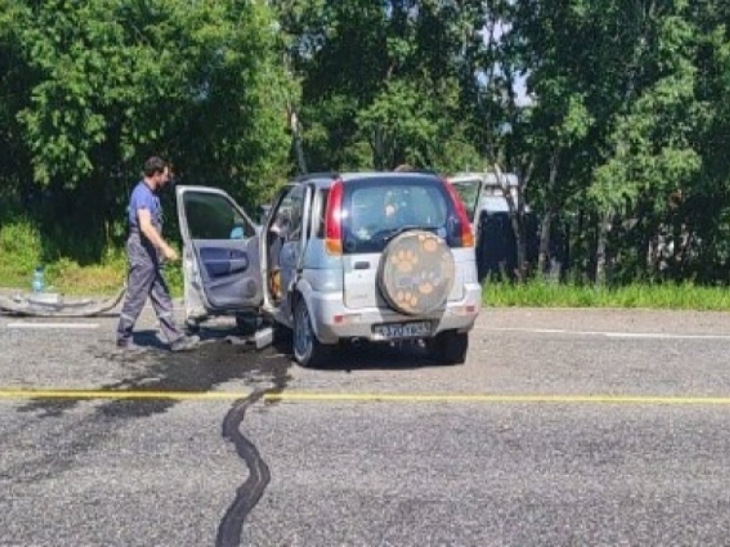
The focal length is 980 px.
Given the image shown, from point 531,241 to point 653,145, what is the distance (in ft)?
14.1

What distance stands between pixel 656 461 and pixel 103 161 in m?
16.3

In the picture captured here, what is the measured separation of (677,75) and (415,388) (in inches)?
525

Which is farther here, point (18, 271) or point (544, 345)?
point (18, 271)

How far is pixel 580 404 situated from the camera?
7.54 m

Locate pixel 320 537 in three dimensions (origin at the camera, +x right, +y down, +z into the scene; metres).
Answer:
(-0.21, 1.24, 4.59)

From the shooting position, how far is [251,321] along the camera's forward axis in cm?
1100

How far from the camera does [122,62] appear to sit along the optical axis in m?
18.4

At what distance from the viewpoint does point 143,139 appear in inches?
761

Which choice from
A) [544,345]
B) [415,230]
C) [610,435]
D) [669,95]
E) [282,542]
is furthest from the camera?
[669,95]

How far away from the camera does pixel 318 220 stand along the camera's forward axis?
8.93 metres

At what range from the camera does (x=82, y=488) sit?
208 inches

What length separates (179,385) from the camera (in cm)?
817

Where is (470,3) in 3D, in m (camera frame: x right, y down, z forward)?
(2.25, -5.79, 21.08)

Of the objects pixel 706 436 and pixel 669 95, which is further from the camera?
pixel 669 95

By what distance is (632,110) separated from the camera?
1919 cm

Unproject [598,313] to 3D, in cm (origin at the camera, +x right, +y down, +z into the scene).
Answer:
(337, 58, 1420)

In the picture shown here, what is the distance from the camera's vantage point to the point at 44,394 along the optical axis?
770 cm

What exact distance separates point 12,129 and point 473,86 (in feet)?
32.8

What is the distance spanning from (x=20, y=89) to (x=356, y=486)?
678 inches

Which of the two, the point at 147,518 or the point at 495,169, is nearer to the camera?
the point at 147,518

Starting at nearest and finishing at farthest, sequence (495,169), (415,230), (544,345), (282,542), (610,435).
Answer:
1. (282,542)
2. (610,435)
3. (415,230)
4. (544,345)
5. (495,169)

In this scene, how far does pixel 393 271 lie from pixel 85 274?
12.7 m
